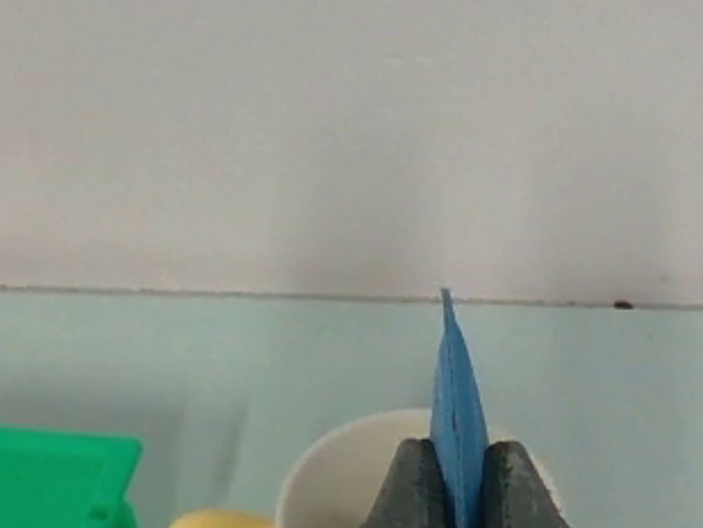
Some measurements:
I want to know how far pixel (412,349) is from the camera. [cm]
approximately 51.9 cm

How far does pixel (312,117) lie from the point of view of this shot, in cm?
approximately 51.4 cm

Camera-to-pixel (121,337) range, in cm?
approximately 53.8 cm

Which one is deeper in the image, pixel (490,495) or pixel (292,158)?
pixel (292,158)

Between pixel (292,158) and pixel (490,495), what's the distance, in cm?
approximately 42.5 cm

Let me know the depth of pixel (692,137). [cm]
approximately 50.0 cm

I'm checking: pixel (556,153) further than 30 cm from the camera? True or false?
true

